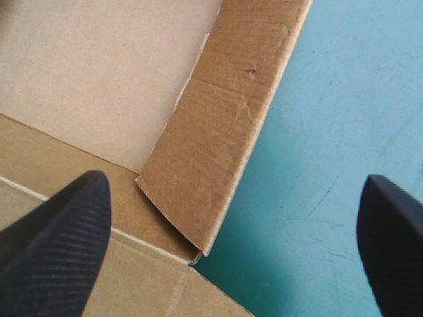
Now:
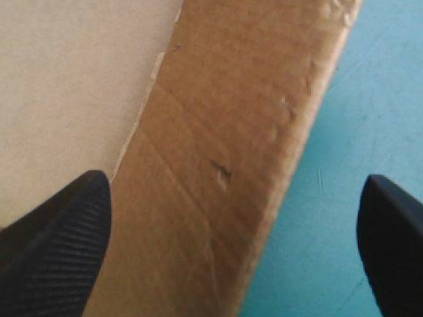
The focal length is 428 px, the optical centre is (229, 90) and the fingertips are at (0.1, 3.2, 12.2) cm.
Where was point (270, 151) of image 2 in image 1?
[279, 50]
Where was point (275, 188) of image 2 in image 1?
[281, 64]
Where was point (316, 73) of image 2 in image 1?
[300, 12]
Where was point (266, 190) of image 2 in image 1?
[276, 67]
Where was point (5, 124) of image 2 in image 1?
[95, 83]
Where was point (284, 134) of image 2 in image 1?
[285, 41]
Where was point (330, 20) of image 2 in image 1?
out of view
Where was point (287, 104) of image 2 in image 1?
[286, 29]
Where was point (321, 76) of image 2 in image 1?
[303, 13]
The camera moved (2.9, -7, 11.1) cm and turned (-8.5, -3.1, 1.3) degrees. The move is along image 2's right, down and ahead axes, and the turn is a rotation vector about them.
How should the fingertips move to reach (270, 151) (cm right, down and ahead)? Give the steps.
In image 1: (279, 50)
Lens distortion: small
Corrected for the turn = (279, 50) rotated by (8.5, 3.1, -1.3) degrees = (303, -17)
Parallax in y = -17 - 151 = -168 px
Pixels from centre = -17 - 90 = -107 px
Depth = (focal length * move down - pixels from centre * move ahead) / parallax = (428 * (-7) - (-107) * 11.1) / (-168) = (-2996 - (-1187.7)) / (-168) = -1808.3 / (-168) = 10.8 cm
Right of the camera = (x - centre x) * depth / focal length = (270 - 229) * 10.8 / 428 = 1.0 cm
Down from the camera = (y - centre y) * depth / focal length = (151 - 90) * 10.8 / 428 = 1.5 cm
From the fingertips = (right, down, depth) - fingertips = (1.0, 1.5, 10.8) - (0.1, 3.2, 12.2) = (0.9, -1.7, -1.4) cm
Between the fingers? no
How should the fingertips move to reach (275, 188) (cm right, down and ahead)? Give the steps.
In image 1: (281, 64)
Lens distortion: small
Corrected for the turn = (281, 64) rotated by (8.5, 3.1, -1.3) degrees = (305, -3)
Parallax in y = -3 - 188 = -191 px
Pixels from centre = -3 - 90 = -93 px
Depth = (focal length * move down - pixels from centre * move ahead) / parallax = (428 * (-7) - (-93) * 11.1) / (-191) = (-2996 - (-1032.3)) / (-191) = -1963.7 / (-191) = 10.3 cm
Right of the camera = (x - centre x) * depth / focal length = (275 - 229) * 10.3 / 428 = 1.1 cm
Down from the camera = (y - centre y) * depth / focal length = (188 - 90) * 10.3 / 428 = 2.4 cm
From the fingertips = (right, down, depth) - fingertips = (1.1, 2.4, 10.3) - (0.1, 3.2, 12.2) = (1.0, -0.8, -1.9) cm
Between the fingers? maybe
